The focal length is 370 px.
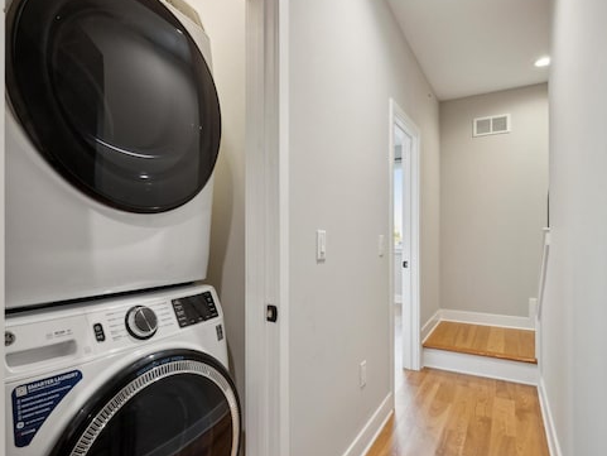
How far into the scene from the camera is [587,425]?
1235 millimetres

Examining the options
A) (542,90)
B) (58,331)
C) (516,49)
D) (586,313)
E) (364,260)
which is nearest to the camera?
(58,331)

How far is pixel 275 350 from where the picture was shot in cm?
128

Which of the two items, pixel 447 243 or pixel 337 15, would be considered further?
pixel 447 243

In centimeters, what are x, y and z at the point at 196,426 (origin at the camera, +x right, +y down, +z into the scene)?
(-30, 55, 101)

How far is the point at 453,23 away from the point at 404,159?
1089 mm

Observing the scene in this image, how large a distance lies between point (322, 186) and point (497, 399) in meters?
2.21

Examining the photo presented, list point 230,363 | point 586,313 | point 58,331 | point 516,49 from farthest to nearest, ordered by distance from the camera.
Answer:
point 516,49 > point 230,363 > point 586,313 > point 58,331

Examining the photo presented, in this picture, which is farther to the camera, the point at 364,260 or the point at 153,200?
the point at 364,260

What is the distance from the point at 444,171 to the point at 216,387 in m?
3.90

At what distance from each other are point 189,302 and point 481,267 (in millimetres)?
3805

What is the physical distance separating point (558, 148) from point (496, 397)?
1812 millimetres

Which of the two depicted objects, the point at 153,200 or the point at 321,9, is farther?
the point at 321,9

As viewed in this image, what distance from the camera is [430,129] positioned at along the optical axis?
153 inches

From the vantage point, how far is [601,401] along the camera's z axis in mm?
1040

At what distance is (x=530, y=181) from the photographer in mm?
3862

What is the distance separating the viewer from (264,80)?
1.30 m

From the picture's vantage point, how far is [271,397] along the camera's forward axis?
128 cm

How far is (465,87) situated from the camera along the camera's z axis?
3909mm

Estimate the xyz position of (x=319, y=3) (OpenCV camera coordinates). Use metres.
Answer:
(0.07, -0.97, 1.60)

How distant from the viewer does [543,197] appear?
3814 millimetres

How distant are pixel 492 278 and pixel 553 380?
2.10m

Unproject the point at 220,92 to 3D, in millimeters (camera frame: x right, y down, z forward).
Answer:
(-345, -556, 1519)
